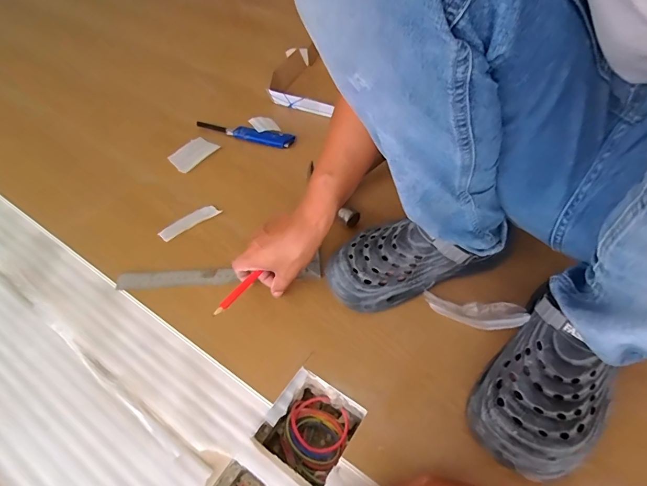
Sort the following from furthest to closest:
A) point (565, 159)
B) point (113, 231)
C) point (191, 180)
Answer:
point (191, 180) → point (113, 231) → point (565, 159)

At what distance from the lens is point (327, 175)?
1.457 feet

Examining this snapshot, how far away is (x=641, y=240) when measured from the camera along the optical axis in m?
0.198

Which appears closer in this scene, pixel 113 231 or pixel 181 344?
pixel 181 344

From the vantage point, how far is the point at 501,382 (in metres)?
0.417

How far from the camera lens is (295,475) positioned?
1.339 ft

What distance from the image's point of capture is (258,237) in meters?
0.483

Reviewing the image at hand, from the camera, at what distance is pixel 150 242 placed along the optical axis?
788 mm

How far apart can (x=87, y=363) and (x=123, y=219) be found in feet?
1.117

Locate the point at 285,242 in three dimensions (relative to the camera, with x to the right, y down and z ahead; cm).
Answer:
(-4.7, -0.1, 45.9)

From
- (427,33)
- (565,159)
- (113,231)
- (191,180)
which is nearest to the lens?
(427,33)

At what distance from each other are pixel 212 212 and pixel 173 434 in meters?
0.346

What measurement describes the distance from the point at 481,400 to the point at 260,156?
0.690m

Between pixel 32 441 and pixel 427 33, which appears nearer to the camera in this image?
pixel 427 33

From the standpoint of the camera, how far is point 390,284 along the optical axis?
1.657 ft

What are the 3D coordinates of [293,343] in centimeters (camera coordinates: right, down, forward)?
(-5.1, 17.5, 65.3)

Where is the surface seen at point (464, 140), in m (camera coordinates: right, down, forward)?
(0.107, -0.077, 0.285)

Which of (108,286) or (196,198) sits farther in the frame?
(196,198)

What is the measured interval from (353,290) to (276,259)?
0.368ft

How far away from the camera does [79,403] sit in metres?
0.459

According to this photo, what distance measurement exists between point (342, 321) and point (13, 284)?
1.573ft

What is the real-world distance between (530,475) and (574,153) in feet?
1.041

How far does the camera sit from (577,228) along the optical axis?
388 millimetres
